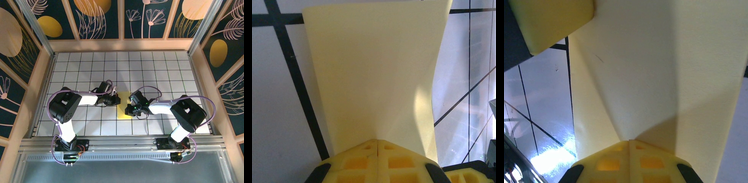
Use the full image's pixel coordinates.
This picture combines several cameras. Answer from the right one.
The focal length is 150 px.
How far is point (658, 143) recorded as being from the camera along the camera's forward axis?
0.080 metres

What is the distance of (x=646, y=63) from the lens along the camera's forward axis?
0.236 feet

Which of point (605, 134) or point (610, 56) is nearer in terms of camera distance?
point (610, 56)

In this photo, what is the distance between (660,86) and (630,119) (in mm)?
28

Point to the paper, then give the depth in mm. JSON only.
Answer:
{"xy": [656, 57], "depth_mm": 68}

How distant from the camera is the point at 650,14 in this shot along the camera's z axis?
2.54 inches

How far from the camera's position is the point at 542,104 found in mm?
160

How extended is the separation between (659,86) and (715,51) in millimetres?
27

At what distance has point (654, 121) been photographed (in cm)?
7.8

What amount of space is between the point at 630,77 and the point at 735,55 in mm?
46

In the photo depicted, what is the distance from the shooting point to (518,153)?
0.297 metres

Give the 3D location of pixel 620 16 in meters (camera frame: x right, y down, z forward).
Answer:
(-0.003, -0.038, 0.074)

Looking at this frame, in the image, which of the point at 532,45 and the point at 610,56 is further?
the point at 610,56

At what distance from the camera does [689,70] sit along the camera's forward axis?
61 mm

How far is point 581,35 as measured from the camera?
0.308ft

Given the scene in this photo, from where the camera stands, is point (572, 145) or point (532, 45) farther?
point (572, 145)

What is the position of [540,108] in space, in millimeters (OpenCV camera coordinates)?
(-95, 17, 166)

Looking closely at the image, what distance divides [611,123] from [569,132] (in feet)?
0.199
